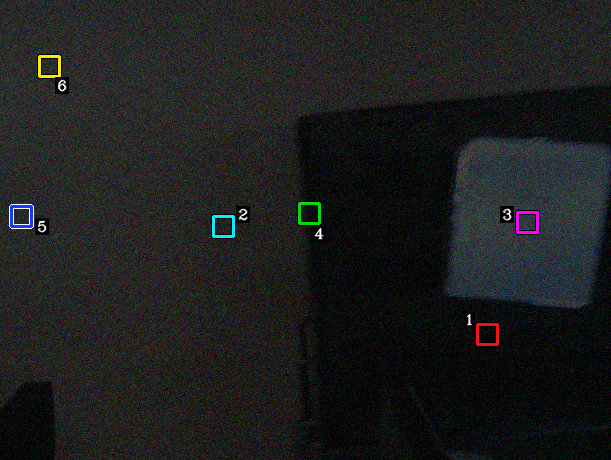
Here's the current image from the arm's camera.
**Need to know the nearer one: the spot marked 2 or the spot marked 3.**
the spot marked 3

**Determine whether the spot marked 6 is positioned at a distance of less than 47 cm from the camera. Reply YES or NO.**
YES

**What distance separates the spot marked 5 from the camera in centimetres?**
37.5 cm

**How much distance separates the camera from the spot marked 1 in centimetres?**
40.0 cm

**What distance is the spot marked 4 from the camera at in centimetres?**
37.4 cm

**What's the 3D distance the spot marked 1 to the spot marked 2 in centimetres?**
19.0 cm

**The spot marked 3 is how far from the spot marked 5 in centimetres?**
31.3 cm

